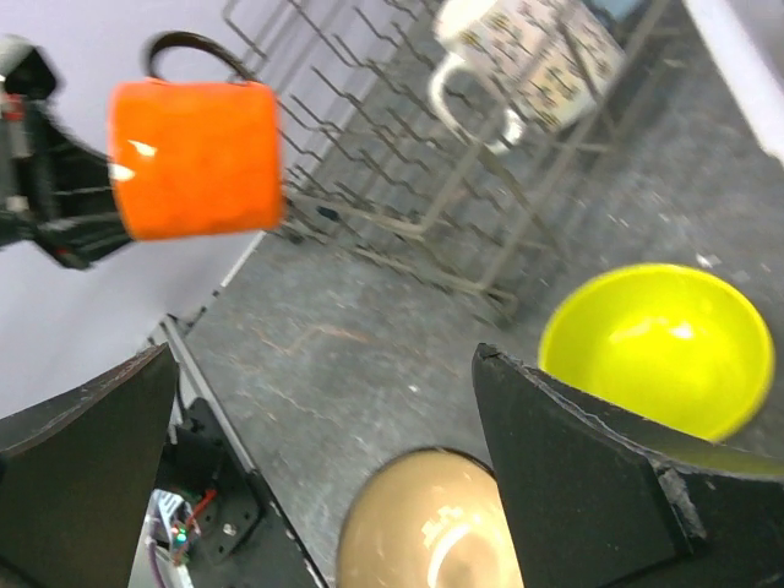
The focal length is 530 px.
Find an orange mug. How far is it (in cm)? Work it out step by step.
Location: (195, 140)
Edge pixels: (109, 140), (277, 127)
Apparent span = sqrt((277 - 109)^2 + (140 - 127)^2) = 169 px
Real span ≈ 8.4 cm
Distance = focal length * real span / apparent span = 530 * 8.4 / 169 = 26.3 cm
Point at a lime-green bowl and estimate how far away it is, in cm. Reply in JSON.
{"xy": [657, 342], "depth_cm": 32.9}
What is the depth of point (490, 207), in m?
0.49
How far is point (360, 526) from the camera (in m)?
0.35
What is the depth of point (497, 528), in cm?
33.4
